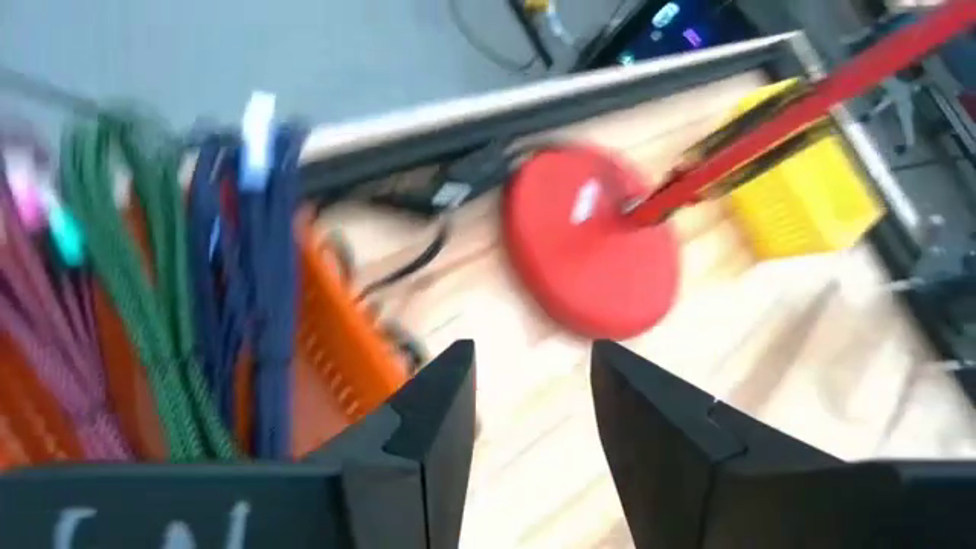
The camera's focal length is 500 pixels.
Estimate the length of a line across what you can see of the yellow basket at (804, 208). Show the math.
Real size ≈ 12.6 cm
Edges: (750, 243), (860, 175)
Size in the image = √((860 - 750)² + (243 - 175)²) = 129 px
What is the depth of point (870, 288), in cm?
54.3
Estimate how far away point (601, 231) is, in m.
0.327
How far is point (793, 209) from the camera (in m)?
0.414
